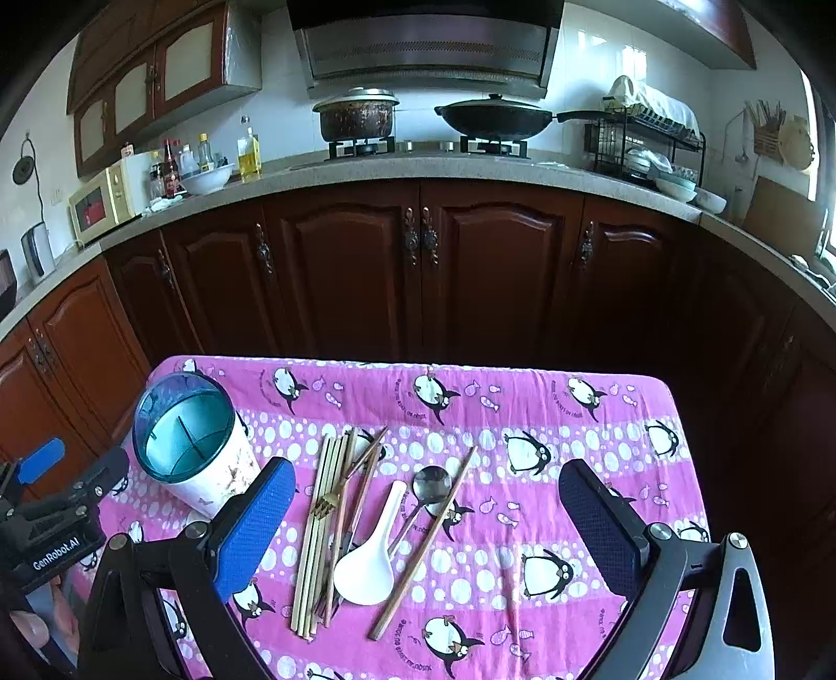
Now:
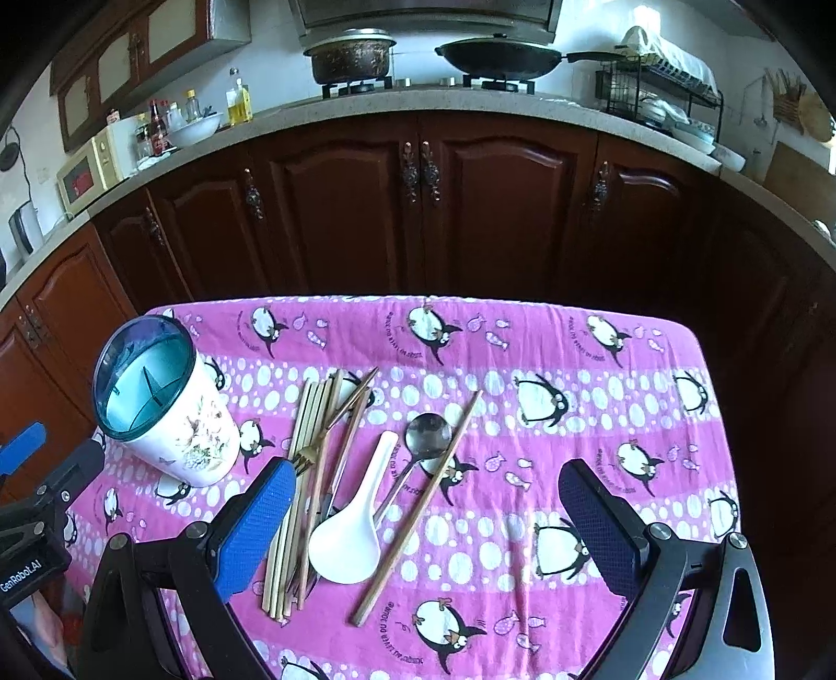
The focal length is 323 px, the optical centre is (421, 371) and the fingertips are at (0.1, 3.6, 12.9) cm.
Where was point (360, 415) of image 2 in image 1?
[374, 467]
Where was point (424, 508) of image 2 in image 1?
[429, 543]
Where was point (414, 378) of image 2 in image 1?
[419, 436]
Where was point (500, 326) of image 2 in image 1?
[492, 391]
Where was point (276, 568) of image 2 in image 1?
[303, 593]
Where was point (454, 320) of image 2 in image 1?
[453, 386]
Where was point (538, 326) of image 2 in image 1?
[525, 389]
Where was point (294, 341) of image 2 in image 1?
[313, 400]
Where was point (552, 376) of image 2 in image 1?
[537, 432]
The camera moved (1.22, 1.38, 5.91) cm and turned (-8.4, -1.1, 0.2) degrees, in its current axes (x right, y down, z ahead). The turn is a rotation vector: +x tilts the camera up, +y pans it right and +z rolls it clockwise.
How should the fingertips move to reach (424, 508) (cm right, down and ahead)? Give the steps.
In image 1: (429, 543)
Lens distortion: too large to triangulate
Estimated depth ≈ 24.4 cm
Right of the camera ≈ 0.2 cm
Down from the camera ≈ 11.0 cm
Offset = (right, down, depth) - fingertips = (0.2, 11.0, 24.4) - (0.1, 3.6, 12.9) = (0.1, 7.4, 11.5) cm
If I closed now, would that point be between the fingertips? no
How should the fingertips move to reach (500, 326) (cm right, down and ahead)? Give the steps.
In image 1: (492, 391)
Lens distortion: too large to triangulate
Estimated depth ≈ 32.1 cm
Right of the camera ≈ 8.1 cm
Down from the camera ≈ -4.6 cm
Offset = (right, down, depth) - fingertips = (8.1, -4.6, 32.1) - (0.1, 3.6, 12.9) = (8.0, -8.2, 19.2) cm
If I closed now, would that point be between the fingertips? no
